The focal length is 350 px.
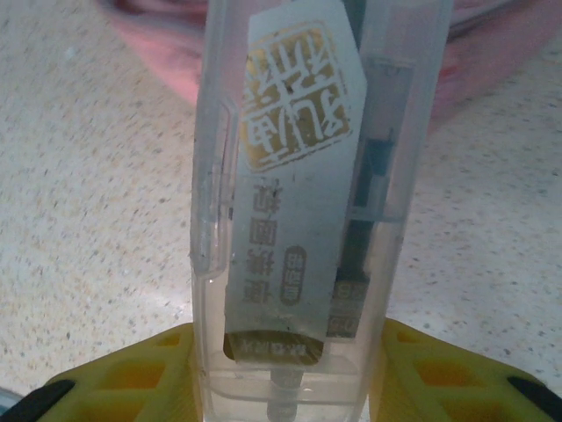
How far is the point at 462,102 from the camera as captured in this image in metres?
0.21

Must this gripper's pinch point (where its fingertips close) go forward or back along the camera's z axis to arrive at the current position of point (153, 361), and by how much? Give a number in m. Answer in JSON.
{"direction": "back", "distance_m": 0.022}

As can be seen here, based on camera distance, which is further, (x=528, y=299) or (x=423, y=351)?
(x=528, y=299)

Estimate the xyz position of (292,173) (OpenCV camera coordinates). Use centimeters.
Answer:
(0.2, -0.8, 7.0)

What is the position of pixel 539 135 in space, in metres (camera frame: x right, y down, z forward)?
(0.157, -0.048, 0.208)

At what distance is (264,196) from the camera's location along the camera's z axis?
7.3 cm

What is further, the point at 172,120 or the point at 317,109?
the point at 172,120

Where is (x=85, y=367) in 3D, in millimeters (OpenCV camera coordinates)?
(-40, 31, 69)

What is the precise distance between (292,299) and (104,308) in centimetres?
24.4

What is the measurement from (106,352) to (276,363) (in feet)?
0.80

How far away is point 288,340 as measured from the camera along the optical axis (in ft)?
0.26

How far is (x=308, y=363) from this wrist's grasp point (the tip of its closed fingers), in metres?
0.01

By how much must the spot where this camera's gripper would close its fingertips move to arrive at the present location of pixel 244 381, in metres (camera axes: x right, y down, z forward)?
(-0.011, 0.007, -0.009)

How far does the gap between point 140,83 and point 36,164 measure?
0.11 metres

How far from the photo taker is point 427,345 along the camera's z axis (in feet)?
0.25

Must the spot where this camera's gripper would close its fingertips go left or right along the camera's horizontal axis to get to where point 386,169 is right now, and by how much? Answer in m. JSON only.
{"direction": "right", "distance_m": 0.021}

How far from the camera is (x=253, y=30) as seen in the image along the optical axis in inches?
2.61

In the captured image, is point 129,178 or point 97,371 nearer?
point 97,371

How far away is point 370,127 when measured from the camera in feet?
0.23

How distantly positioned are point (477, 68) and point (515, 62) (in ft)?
0.08

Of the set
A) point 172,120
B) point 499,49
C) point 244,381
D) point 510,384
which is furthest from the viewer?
point 172,120

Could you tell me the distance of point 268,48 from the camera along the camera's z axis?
6.6 cm

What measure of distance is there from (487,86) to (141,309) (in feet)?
0.94

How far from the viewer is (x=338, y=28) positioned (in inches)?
2.60

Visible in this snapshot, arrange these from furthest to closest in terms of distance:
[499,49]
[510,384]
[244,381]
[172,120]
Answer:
[172,120] > [499,49] > [244,381] > [510,384]

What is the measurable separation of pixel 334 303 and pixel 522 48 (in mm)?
223

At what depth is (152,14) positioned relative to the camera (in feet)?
0.60
